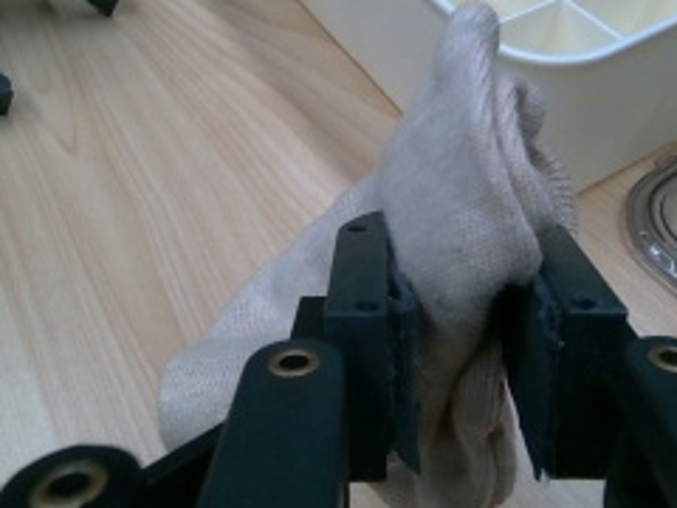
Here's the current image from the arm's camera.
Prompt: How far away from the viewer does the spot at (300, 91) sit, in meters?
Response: 0.283 m

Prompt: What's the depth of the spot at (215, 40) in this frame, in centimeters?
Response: 31.3 cm

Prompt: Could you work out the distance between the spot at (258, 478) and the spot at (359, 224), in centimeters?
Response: 4.9 cm

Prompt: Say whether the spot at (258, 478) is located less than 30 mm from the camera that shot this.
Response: No

